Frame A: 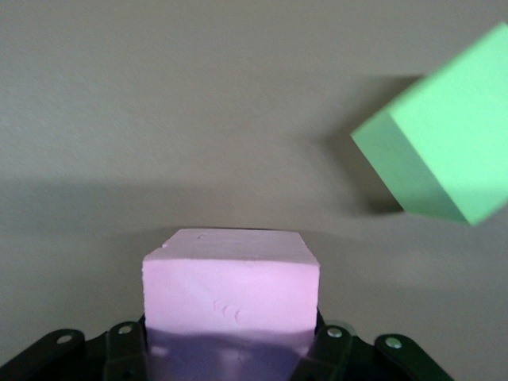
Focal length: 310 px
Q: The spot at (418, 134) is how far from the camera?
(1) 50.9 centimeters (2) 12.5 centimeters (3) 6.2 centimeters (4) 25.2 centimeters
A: 2
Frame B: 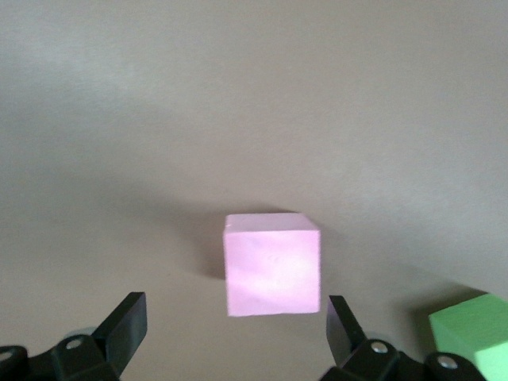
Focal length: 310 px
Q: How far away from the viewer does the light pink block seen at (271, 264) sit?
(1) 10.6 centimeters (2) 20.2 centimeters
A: 2
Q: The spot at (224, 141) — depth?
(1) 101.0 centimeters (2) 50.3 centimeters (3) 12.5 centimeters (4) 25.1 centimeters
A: 4
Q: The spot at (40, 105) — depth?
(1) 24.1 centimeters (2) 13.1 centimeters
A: 1
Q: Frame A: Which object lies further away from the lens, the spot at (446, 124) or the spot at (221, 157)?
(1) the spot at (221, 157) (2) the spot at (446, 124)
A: 1
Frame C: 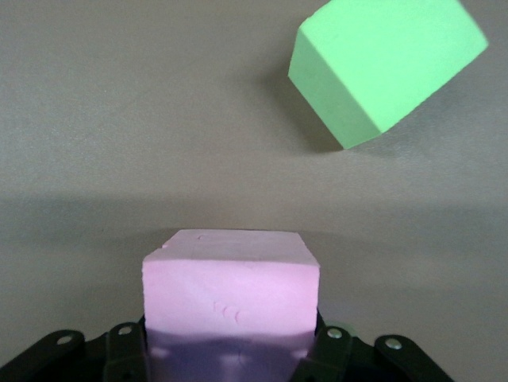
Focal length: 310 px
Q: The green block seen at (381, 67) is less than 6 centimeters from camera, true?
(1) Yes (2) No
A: 2
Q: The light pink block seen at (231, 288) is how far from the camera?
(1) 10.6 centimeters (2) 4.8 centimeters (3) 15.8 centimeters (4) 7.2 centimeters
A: 1
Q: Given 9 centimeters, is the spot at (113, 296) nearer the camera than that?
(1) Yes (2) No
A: 2
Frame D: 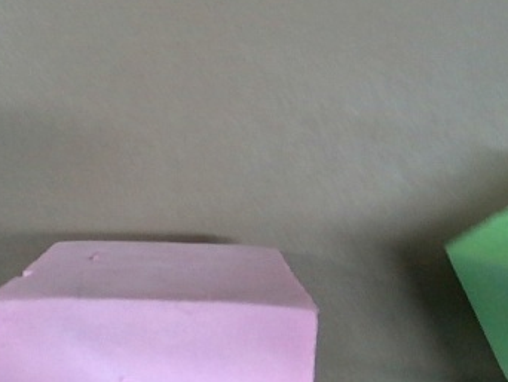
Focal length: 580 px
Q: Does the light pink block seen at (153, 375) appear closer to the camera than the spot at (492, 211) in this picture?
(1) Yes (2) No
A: 1
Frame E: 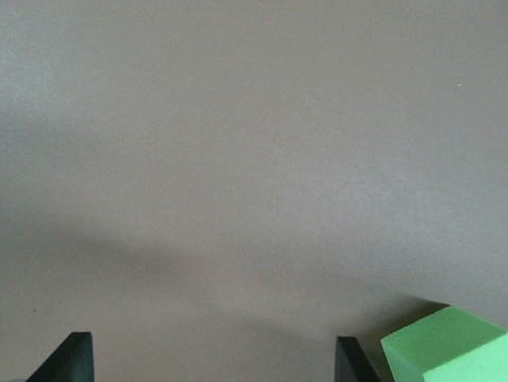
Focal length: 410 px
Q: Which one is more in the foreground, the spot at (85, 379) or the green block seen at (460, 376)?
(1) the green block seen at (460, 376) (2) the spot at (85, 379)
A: 2
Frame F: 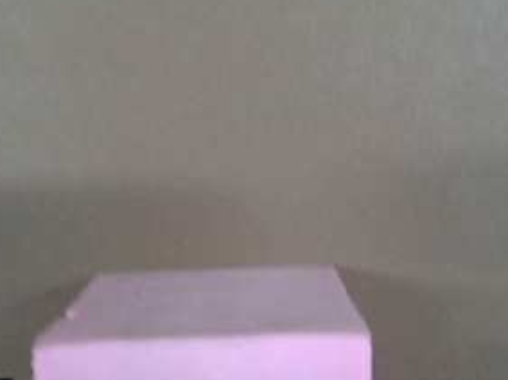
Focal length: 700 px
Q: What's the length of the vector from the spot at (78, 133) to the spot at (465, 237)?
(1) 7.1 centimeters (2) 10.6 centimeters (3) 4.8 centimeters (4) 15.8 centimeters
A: 2
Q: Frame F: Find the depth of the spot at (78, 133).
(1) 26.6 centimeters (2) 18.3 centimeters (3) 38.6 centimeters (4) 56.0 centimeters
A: 2
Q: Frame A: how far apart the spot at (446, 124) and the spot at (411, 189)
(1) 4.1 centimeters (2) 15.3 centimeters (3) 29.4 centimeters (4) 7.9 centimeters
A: 1
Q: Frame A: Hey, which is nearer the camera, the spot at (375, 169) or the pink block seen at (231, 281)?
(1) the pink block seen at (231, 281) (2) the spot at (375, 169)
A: 1
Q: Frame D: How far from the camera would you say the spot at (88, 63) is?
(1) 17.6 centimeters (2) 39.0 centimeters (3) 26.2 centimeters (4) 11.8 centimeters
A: 1
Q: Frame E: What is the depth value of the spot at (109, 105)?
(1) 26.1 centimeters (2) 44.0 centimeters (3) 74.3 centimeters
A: 1
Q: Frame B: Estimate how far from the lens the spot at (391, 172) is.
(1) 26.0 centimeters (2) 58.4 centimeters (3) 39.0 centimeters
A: 1
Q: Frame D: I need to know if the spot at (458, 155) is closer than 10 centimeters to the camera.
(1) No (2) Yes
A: 1
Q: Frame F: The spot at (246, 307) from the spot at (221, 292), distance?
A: 1.6 centimeters.
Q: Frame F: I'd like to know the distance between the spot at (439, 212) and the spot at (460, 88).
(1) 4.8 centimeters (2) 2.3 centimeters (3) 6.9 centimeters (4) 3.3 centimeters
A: 4
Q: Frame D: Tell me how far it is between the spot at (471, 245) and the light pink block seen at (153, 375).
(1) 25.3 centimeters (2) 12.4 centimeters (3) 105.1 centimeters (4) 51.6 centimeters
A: 2
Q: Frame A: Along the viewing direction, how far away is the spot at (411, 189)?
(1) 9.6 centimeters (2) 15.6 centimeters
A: 2
